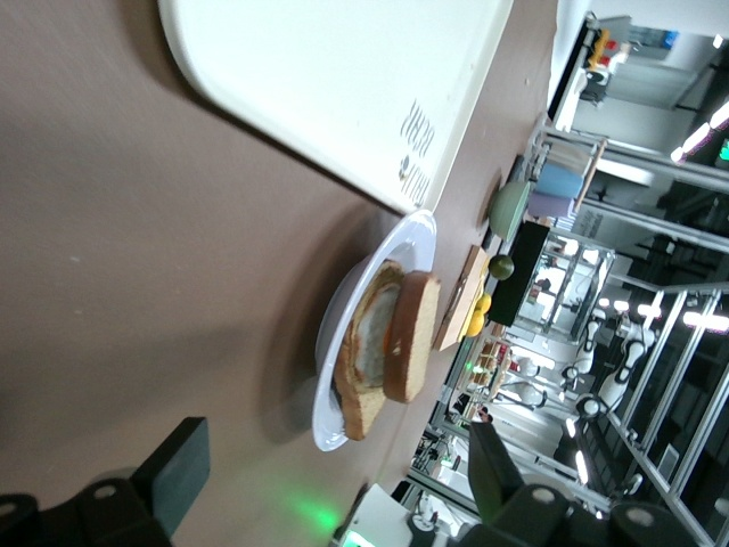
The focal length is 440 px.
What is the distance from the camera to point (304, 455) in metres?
0.424

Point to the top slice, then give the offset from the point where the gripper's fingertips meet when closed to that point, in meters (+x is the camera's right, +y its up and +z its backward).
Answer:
[411, 337], offset (0.042, 0.018, -0.162)

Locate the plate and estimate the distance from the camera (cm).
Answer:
(330, 427), 36.1 cm

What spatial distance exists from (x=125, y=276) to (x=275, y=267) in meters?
0.098

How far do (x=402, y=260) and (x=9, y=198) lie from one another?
1.044 ft

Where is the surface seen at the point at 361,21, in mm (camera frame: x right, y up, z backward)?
(-4, 139, -236)

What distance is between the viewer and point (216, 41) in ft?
0.508

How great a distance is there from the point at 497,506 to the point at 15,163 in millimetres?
157

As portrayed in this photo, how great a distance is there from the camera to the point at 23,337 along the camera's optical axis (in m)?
0.136

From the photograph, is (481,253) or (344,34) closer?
(344,34)

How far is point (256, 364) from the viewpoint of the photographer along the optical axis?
27.4cm

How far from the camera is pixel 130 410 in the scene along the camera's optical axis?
0.189m

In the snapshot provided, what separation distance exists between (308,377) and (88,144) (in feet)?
0.859

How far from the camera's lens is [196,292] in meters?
0.201

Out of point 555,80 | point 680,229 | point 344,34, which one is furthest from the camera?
point 680,229

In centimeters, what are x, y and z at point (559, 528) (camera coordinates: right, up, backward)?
(4.2, -5.4, -9.5)

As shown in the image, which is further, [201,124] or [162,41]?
[201,124]

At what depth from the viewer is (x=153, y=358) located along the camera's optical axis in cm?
19.0

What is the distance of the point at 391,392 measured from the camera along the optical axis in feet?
1.095
